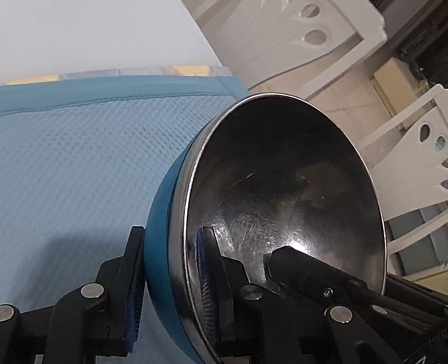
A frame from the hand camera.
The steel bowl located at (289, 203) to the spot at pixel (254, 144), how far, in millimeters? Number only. 39
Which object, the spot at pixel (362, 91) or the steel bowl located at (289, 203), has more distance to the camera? spot at pixel (362, 91)
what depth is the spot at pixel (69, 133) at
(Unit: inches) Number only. 8.7
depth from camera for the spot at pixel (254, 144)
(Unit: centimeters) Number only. 14.5
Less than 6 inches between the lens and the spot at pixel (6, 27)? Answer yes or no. No
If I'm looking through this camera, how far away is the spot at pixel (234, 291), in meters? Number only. 0.079
